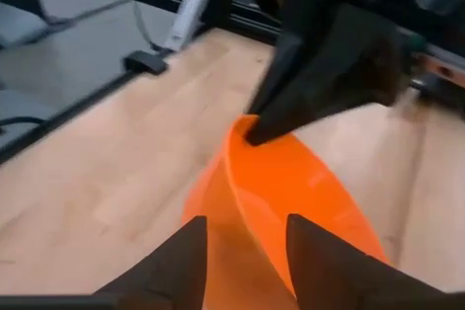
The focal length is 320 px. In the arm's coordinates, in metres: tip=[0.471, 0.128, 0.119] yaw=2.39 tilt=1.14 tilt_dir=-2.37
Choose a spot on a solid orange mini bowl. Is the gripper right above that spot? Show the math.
Solid orange mini bowl: at (266, 182)
Where the gripper would land: (249, 229)
Offset right in the picture ≈ 0.021 m
Offset up in the picture ≈ 0.063 m
Picture right, in the arm's axes = (cos(yaw), sin(yaw)) = (cos(2.39), sin(2.39)) = (-0.731, 0.683)
Picture up, in the arm's axes = (-sin(yaw), cos(yaw)) = (-0.683, -0.731)
Move = offset right · picture right + offset up · picture up = 0.021 · (-0.731, 0.683) + 0.063 · (-0.683, -0.731) = (-0.058, -0.032) m
New position = tip + move = (0.471, 0.128) + (-0.058, -0.032) = (0.413, 0.096) m
Length of the move = √((-0.058)² + (-0.032)²) = 0.066 m
Lined up (within 0.02 m)? 0.066 ≥ 0.02, so no
